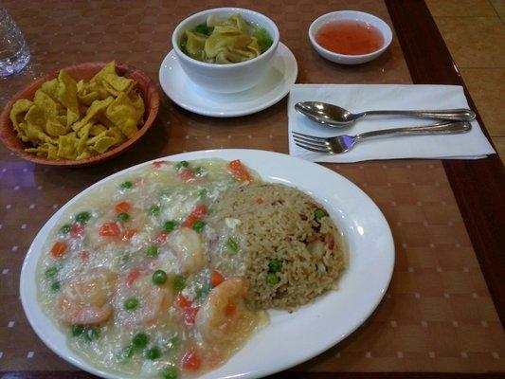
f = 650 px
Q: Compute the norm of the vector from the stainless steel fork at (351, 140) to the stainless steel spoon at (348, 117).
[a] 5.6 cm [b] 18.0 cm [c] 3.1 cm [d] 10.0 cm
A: c
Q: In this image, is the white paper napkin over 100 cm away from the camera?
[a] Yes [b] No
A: b
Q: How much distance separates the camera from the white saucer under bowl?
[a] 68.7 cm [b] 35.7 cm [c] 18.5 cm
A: a
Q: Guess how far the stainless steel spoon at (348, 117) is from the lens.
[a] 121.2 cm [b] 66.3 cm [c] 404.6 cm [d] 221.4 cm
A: b
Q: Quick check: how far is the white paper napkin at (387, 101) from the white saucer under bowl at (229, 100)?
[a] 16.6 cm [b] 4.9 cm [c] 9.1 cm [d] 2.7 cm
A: a
